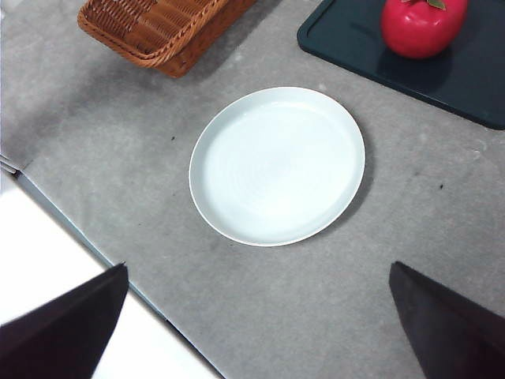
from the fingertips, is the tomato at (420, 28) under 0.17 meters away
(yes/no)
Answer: no
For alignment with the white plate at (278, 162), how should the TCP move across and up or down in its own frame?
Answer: 0.020 meters to the right / 0.040 meters down
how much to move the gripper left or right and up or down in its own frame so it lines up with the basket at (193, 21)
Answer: 0.076 meters to the left / 0.102 meters up
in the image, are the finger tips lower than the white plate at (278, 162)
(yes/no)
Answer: yes
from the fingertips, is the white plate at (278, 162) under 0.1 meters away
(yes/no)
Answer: no
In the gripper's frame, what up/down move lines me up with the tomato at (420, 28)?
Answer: 0.091 meters up
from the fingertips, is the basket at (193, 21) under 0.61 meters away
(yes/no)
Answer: yes
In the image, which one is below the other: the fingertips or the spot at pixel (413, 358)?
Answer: the spot at pixel (413, 358)
